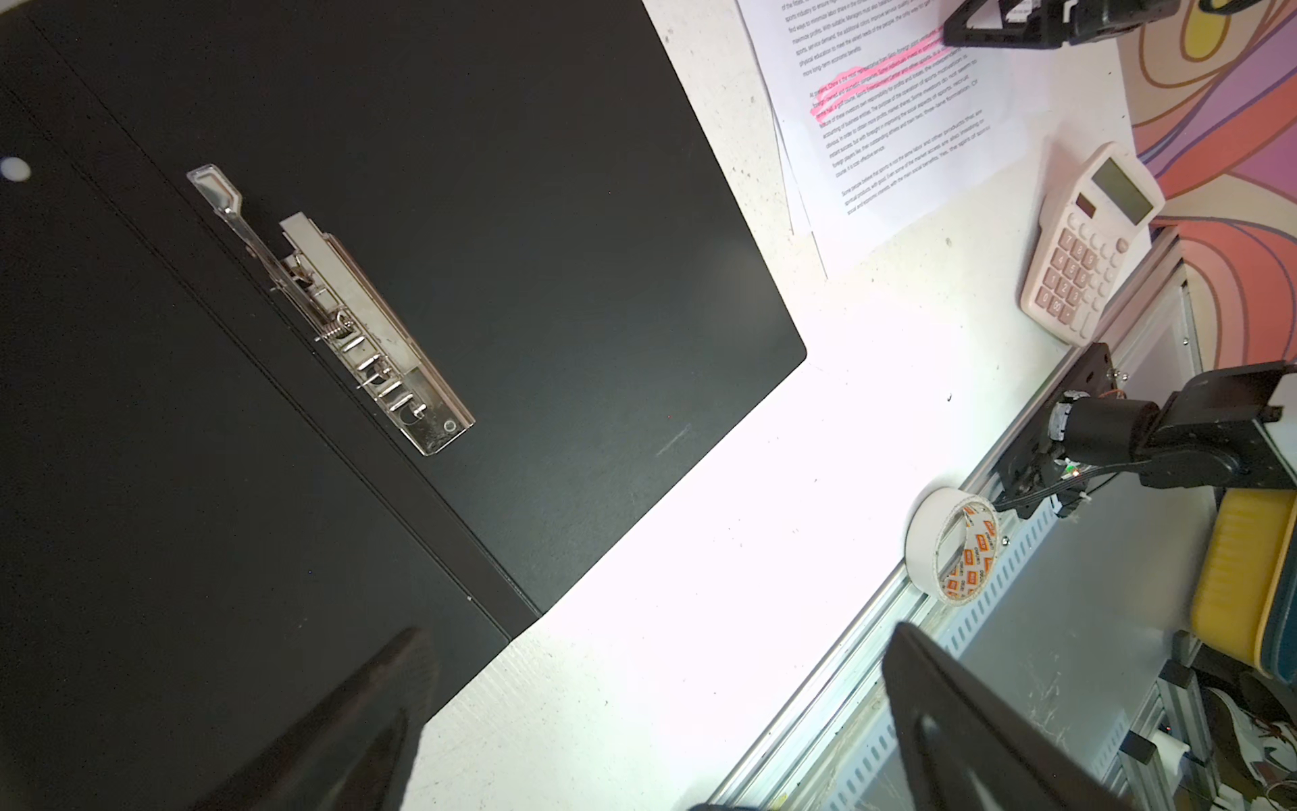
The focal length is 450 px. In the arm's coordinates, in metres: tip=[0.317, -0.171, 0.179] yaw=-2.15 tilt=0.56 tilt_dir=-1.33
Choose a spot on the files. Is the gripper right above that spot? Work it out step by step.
Files: pixel (899, 105)
Where the gripper would land: (524, 481)
Offset right in the image: about 0.275 m
Offset up in the image: about 0.239 m
Image right, in the arm's axes = (cos(yaw), sin(yaw)) = (cos(-2.15), sin(-2.15)) = (-0.547, -0.837)
Image up, in the arm's axes = (-sin(yaw), cos(yaw)) = (0.837, -0.547)
Move = offset right * image right + offset up * image up = 0.275 * (-0.547, -0.837) + 0.239 * (0.837, -0.547) = (0.050, -0.361) m
Goal = tip + move = (0.317, -0.171) + (0.050, -0.361) = (0.367, -0.532) m
Length of the move = sqrt(0.050^2 + (-0.361)^2) = 0.364 m
Lined up (within 0.02 m)? 0.364 >= 0.02, so no
